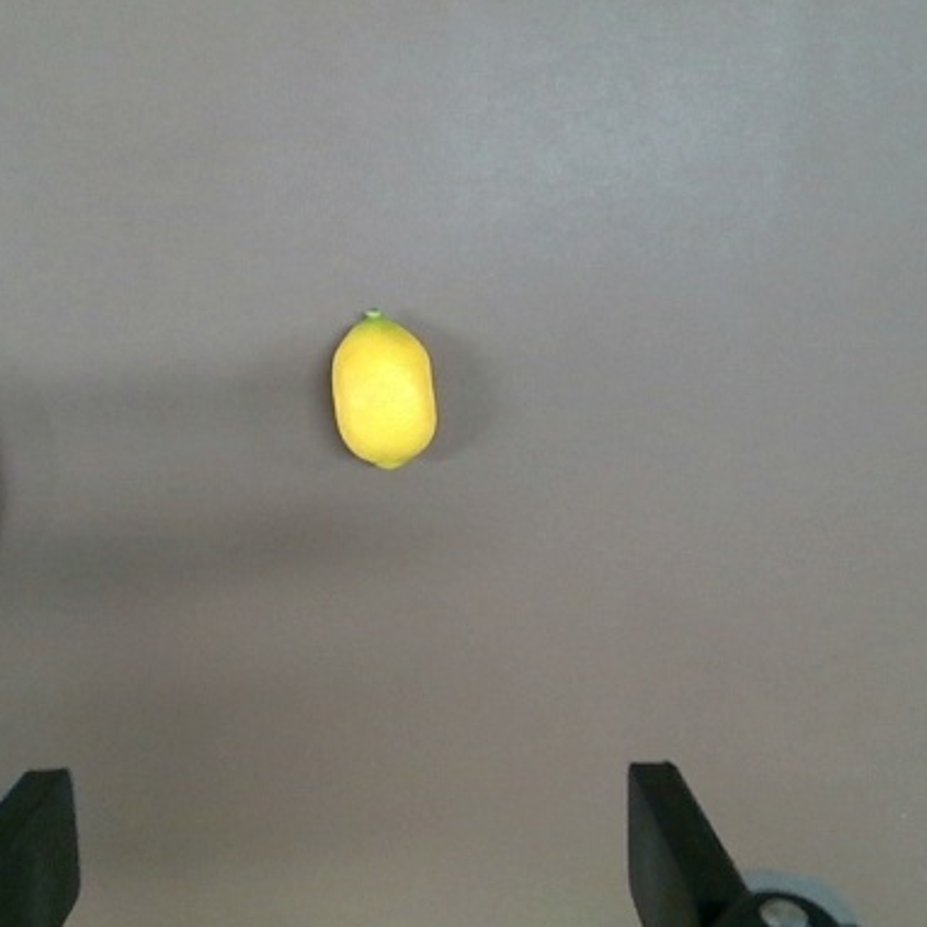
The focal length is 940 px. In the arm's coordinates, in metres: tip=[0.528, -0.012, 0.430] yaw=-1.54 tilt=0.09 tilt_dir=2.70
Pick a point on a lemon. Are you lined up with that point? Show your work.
Lemon: pixel (387, 401)
Going straight down, the gripper lands at: (418, 408)
Offset right in the image ≈ -0.017 m
Offset up in the image ≈ 0.005 m
Image right, in the arm's axes = (cos(yaw), sin(yaw)) = (cos(-1.54), sin(-1.54)) = (0.031, -1.000)
Image up, in the arm's axes = (-sin(yaw), cos(yaw)) = (1.000, 0.031)
Move = offset right × image right + offset up × image up = -0.017 × (0.031, -1.000) + 0.005 × (1.000, 0.031) = (0.004, 0.017) m
Target = tip + move = (0.528, -0.012) + (0.004, 0.017) = (0.532, 0.005) m
Length of the move = √(0.004² + 0.017²) = 0.017 m
Lined up (within 0.02 m)? 0.017 < 0.02, so yes
